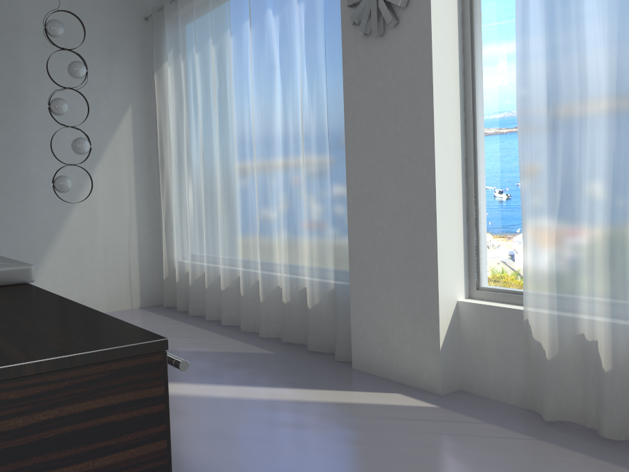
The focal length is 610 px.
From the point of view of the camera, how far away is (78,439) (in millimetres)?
983

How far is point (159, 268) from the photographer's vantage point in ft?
21.9

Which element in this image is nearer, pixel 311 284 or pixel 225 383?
pixel 225 383

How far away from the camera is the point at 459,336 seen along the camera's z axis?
3.41m

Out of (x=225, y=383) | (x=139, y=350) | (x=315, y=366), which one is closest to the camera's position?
(x=139, y=350)

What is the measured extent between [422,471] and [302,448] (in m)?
0.55

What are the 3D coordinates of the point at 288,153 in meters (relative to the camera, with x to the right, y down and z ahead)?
(-0.19, -0.60, 4.50)

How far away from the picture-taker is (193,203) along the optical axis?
582cm

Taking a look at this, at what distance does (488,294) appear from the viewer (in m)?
3.35

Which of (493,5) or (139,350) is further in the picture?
(493,5)

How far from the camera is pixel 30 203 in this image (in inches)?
232

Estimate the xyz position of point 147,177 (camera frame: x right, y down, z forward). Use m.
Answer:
(-1.79, -0.63, 6.56)

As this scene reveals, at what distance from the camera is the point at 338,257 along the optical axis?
4046mm

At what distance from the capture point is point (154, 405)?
1.06m

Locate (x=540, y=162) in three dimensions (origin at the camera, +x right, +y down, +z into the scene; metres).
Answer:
(1.05, -0.34, 2.84)

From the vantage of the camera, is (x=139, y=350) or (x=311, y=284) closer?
(x=139, y=350)

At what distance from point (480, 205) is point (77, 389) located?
9.09ft

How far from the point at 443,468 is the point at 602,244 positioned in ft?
3.76

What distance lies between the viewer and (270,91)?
15.4ft

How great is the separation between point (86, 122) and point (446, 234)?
14.1 feet

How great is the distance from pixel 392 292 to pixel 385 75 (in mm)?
1260

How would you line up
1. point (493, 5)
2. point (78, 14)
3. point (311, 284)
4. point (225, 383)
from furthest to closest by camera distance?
point (78, 14) → point (311, 284) → point (225, 383) → point (493, 5)

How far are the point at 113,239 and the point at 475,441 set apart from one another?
4678 millimetres
